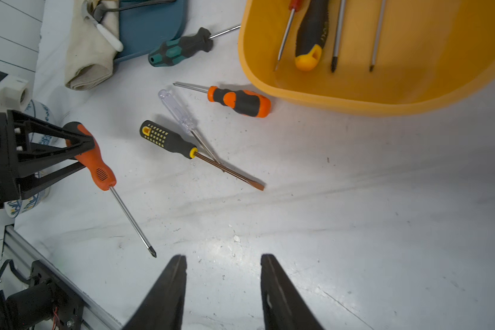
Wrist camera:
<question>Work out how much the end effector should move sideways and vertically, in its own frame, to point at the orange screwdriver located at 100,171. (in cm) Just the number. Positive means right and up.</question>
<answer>[-15, -4]</answer>
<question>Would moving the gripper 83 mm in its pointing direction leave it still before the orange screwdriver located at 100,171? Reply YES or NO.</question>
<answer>YES</answer>
